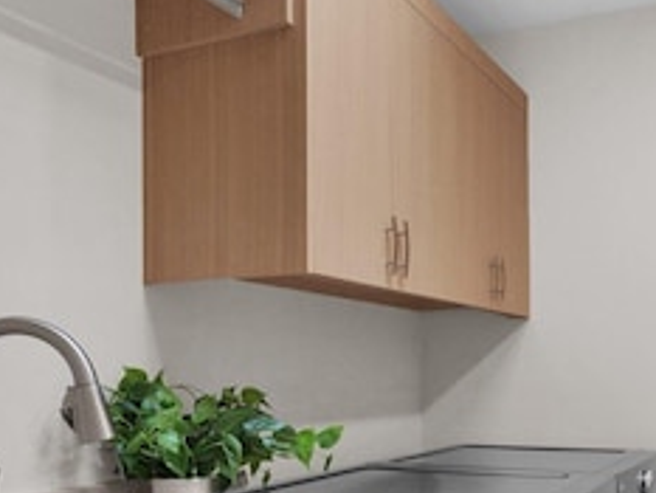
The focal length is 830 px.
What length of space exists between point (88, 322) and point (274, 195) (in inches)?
17.6

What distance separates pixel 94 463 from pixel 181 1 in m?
0.96

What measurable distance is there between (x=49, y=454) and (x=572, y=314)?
1852 millimetres

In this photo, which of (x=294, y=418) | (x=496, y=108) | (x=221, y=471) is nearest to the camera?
(x=221, y=471)

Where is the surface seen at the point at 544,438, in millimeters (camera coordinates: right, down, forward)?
(763, 671, 2799)

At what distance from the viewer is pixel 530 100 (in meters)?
3.01

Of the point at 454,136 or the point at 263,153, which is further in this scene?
the point at 454,136

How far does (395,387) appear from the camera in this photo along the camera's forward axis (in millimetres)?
2862

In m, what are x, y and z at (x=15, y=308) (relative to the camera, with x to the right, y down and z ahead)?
(-0.55, 0.12, 1.56)

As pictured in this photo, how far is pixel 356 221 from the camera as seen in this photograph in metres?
1.85

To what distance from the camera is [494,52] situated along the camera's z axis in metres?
3.13

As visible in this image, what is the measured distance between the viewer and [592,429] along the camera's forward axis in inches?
107

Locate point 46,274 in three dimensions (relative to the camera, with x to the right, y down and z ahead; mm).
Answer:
(-518, 62, 1628)

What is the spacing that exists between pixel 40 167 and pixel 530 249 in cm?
180

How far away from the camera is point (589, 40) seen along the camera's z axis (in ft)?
9.60

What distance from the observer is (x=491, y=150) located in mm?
2640

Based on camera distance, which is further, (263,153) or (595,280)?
(595,280)

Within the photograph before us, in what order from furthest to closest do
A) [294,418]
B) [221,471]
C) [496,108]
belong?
[496,108], [294,418], [221,471]

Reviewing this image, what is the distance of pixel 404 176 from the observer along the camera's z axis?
206cm

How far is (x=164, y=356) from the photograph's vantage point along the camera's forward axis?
1.88 metres

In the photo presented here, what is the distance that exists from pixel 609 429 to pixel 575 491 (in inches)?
43.4

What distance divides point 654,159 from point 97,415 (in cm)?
218

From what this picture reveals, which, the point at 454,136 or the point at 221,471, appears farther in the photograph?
the point at 454,136
